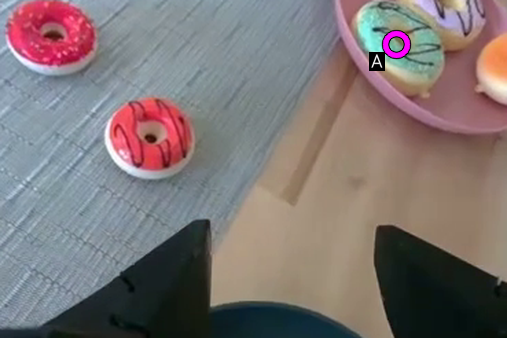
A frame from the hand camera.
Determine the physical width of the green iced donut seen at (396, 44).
I'd say 8.2 cm.
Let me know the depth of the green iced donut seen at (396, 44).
Roughly 35.1 cm.
